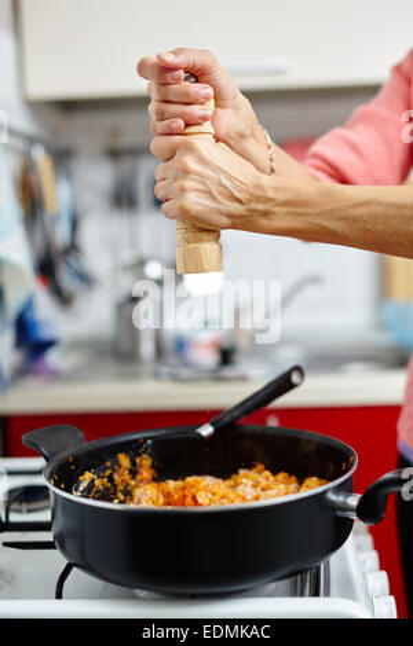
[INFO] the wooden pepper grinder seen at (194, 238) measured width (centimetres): 4.3
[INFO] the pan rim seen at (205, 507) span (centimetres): 27.2
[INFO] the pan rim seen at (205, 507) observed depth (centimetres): 95.4
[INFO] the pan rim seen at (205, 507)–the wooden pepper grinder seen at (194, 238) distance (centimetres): 26.8
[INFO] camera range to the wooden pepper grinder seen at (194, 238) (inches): 41.5
